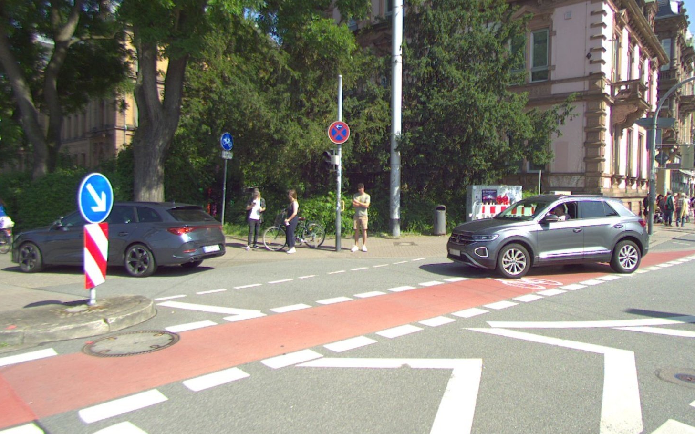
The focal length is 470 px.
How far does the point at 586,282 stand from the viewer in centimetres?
834

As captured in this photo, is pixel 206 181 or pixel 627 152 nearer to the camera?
pixel 206 181

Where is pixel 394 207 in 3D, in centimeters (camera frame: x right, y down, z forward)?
(160, -30, 1600)

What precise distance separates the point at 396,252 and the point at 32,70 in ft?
65.9

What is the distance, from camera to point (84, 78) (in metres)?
25.6

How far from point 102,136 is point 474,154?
38210 mm

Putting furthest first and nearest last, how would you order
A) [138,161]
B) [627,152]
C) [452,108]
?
1. [627,152]
2. [138,161]
3. [452,108]

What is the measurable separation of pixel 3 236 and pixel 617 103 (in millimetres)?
23490

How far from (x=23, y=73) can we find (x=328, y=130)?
17.7m

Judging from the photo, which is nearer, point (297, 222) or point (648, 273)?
point (648, 273)

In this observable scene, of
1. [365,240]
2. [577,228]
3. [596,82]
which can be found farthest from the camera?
[596,82]

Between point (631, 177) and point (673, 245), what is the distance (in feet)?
32.0

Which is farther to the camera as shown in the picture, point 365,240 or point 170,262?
point 365,240

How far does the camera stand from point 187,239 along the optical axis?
931cm

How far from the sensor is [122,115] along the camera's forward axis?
88.4 ft

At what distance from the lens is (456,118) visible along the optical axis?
53.8 ft

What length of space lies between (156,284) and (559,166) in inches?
681

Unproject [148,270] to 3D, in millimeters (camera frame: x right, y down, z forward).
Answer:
(-3757, 967, 9260)

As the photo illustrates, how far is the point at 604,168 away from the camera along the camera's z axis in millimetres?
18948

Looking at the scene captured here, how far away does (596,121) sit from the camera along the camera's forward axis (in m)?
18.9

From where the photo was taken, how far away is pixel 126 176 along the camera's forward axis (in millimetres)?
19106

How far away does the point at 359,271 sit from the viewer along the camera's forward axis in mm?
10012

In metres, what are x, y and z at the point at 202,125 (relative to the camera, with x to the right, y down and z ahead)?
(-9.47, -5.83, 31.55)
